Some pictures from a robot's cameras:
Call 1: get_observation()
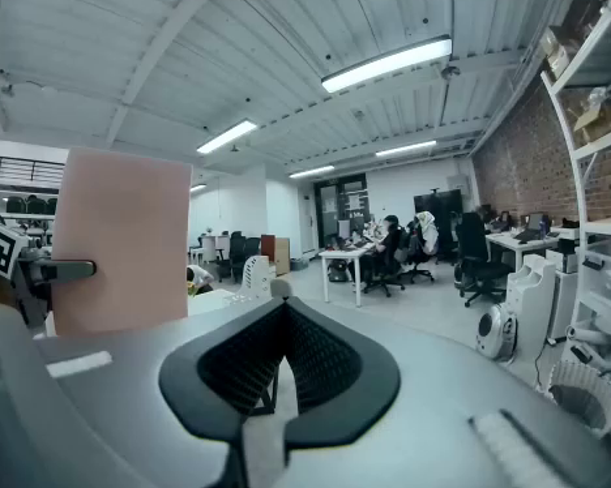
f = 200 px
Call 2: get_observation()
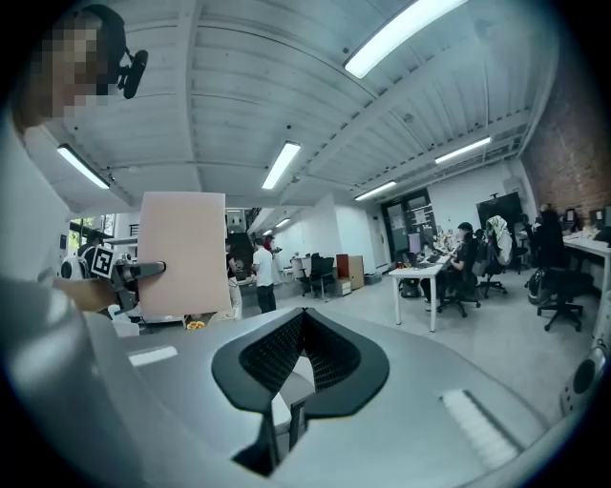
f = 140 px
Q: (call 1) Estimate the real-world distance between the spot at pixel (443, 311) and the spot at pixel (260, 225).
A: The distance is about 3.95m.
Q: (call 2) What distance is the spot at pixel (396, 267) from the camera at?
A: It's roughly 1.84m from the lens.
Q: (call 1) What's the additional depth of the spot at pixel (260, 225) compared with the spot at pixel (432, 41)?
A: The spot at pixel (260, 225) is 3.81m farther back.
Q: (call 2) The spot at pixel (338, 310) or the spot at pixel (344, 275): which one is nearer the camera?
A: It's the spot at pixel (338, 310).
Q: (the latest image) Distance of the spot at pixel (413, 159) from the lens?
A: Looks like 2.60m.
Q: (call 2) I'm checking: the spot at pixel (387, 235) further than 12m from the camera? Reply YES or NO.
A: NO.
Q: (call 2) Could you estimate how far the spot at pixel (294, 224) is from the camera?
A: It's 5.56m away.
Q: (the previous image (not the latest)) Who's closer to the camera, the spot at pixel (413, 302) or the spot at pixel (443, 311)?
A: It looks like the spot at pixel (443, 311) is nearer.
